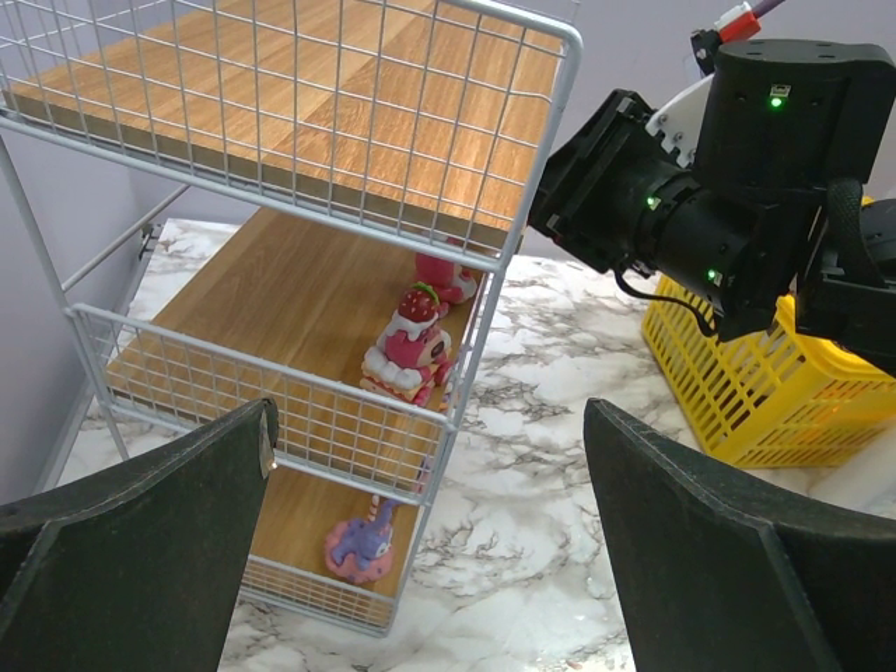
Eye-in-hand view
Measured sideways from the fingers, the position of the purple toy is 7.4 centimetres to the left.
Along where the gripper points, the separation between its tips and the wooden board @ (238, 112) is 12.3 centimetres.
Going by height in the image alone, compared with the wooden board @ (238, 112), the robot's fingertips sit lower.
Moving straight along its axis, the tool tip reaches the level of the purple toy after 8.8 centimetres.
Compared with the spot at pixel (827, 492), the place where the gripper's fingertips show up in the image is higher.
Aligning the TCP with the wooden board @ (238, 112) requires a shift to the left.
